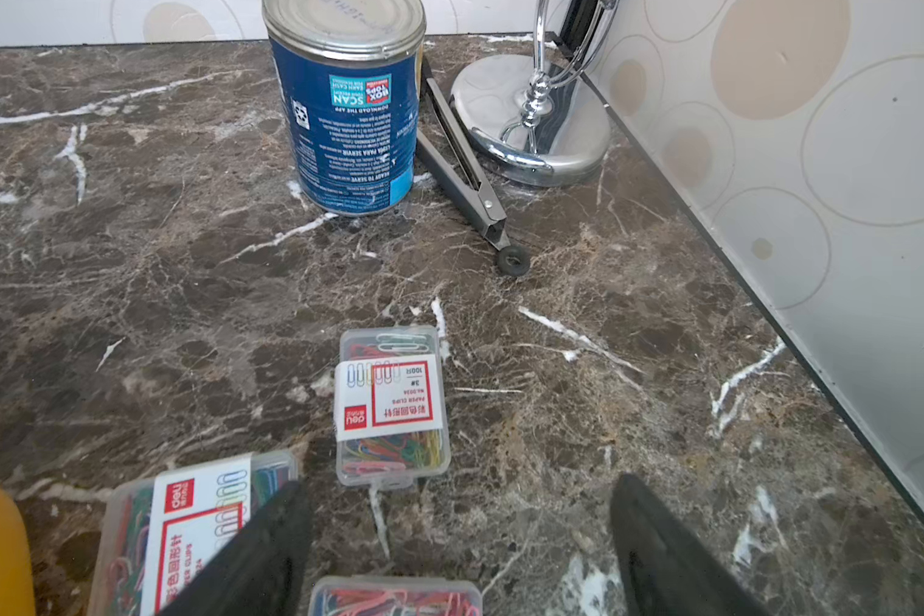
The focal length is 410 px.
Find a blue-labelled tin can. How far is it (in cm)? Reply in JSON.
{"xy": [343, 16], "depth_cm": 21.2}
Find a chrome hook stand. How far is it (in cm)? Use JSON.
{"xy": [533, 117], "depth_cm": 34.4}
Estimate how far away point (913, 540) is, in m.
0.231
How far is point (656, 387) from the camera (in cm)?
25.4
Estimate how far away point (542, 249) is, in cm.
29.7
